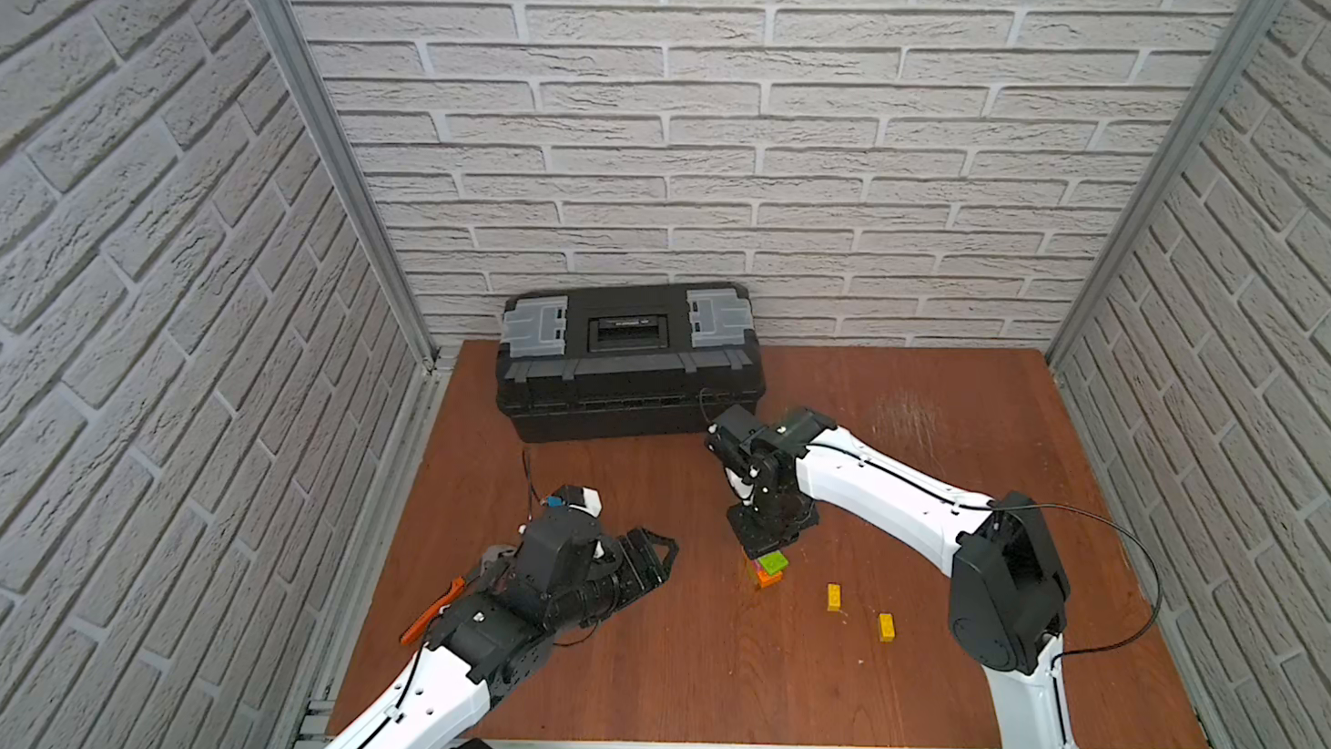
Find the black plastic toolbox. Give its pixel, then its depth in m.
(679, 359), 0.986 m
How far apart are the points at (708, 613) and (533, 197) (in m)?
0.680
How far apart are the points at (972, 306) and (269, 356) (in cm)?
109.4
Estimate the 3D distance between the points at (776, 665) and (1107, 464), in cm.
68.0
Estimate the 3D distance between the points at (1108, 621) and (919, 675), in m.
0.291
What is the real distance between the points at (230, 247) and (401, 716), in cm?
58.5
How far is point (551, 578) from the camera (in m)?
0.578
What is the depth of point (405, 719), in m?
0.485
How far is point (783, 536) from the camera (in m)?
0.804
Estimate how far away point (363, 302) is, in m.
1.052
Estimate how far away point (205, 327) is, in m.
0.712
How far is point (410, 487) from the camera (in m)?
1.054
